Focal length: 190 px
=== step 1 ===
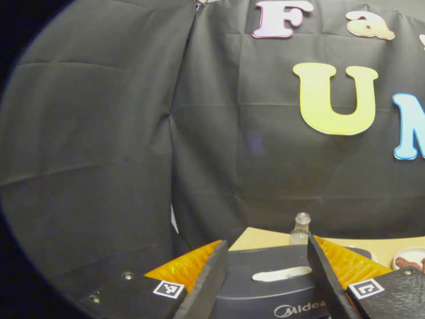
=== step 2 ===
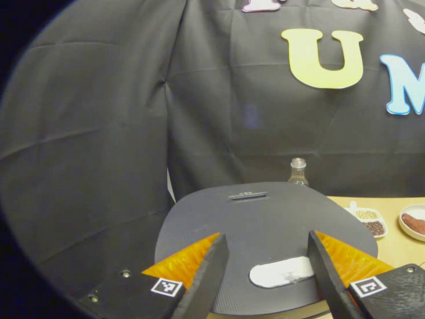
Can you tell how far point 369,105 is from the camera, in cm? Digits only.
46.7
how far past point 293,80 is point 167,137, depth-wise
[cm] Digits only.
29.2
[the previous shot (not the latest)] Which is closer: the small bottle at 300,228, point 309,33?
small bottle at 300,228
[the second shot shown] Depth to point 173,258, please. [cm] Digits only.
12.2
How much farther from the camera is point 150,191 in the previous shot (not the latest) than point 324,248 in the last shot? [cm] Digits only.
67.1
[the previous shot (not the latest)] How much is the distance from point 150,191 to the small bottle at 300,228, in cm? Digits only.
61.8
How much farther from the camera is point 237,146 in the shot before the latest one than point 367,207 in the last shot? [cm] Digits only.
27.1
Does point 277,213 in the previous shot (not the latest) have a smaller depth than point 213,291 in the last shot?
no
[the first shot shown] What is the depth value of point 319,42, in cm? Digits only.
53.4
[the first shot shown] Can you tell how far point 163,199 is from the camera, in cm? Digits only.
83.4
